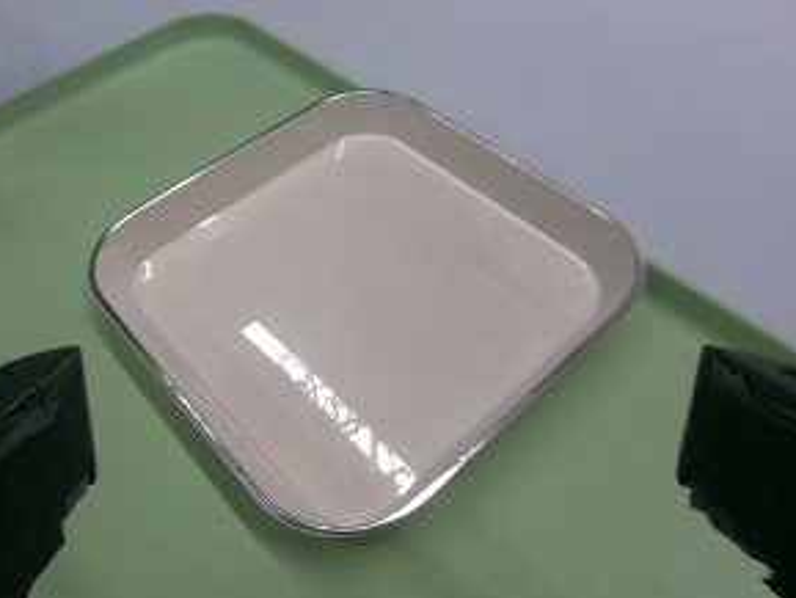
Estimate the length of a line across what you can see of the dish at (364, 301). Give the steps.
True span ≈ 15.3 cm
Edges: (196, 421), (517, 166)
Apparent span = √((517 - 196)² + (421 - 166)²) = 410 px
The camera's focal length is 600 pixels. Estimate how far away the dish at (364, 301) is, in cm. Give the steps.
Depth = focal length × true span / apparent span = 600 × 15.3 / 410 = 22.4 cm
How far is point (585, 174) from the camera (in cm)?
25.1
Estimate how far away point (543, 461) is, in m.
0.180
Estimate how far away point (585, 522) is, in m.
0.169
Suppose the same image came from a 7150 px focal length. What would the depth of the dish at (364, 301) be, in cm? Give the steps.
Depth = focal length × true span / apparent span = 7150 × 15.3 / 410 = 266.8 cm
